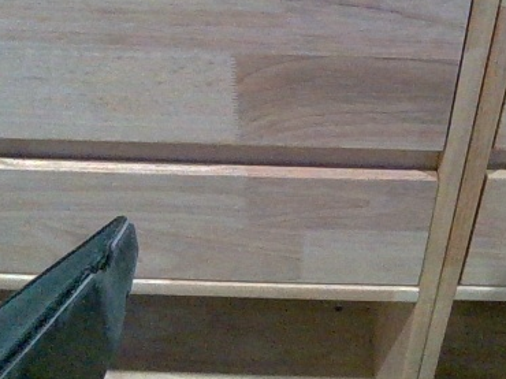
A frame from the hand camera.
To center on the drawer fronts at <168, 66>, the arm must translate left.
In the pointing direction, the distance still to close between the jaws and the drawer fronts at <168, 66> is 293 mm.
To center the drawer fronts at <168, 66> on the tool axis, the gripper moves 107 mm to the left and 93 mm down.
